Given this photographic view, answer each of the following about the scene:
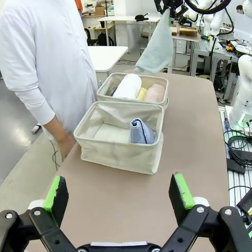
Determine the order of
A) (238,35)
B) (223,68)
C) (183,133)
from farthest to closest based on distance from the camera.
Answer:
1. (223,68)
2. (238,35)
3. (183,133)

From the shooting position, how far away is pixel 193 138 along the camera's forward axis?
2.461 ft

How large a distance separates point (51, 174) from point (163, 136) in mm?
1289

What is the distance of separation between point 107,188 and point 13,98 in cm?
289.9

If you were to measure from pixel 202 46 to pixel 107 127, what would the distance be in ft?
6.384

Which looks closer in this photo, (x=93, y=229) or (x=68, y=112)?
(x=93, y=229)

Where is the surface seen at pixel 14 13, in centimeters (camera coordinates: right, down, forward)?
(-36.0, -37.5, 47.5)

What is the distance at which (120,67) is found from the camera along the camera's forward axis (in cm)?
361.8

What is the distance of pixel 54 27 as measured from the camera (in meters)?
0.599

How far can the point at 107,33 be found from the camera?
11.575 feet

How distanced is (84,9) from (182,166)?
434.4 cm

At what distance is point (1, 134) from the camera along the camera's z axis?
6.927ft

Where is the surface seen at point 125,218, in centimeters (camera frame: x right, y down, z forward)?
(0.1, 26.7, 50.6)

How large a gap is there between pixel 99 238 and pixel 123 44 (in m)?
3.859

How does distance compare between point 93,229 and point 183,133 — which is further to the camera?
point 183,133

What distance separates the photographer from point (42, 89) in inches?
27.00

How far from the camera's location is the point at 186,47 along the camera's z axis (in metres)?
3.452

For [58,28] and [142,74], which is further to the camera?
[142,74]

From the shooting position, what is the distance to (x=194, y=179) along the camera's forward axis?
599 mm

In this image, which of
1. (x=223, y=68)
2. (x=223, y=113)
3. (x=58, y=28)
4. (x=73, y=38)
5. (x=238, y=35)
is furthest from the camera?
(x=223, y=68)

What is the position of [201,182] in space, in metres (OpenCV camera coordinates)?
(0.258, 0.189, 0.591)

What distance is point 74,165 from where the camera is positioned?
0.655 meters

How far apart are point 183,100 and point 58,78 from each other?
2.033 ft
